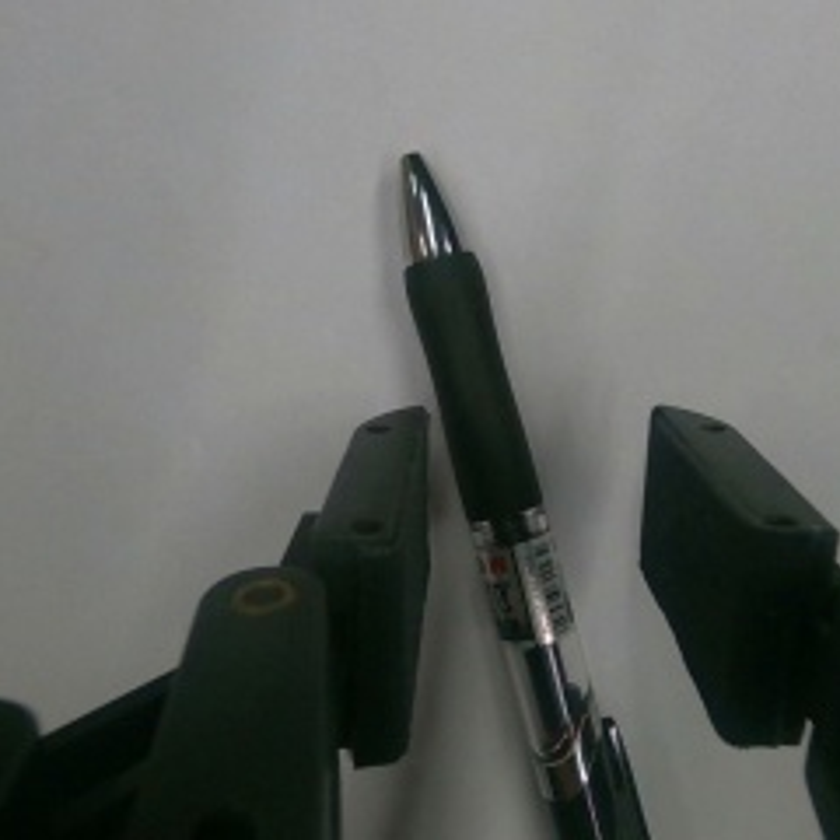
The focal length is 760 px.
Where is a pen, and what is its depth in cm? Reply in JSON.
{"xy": [586, 782], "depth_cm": 11.1}
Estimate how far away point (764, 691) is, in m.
0.07
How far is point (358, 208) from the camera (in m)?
0.12
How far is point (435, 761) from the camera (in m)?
0.12
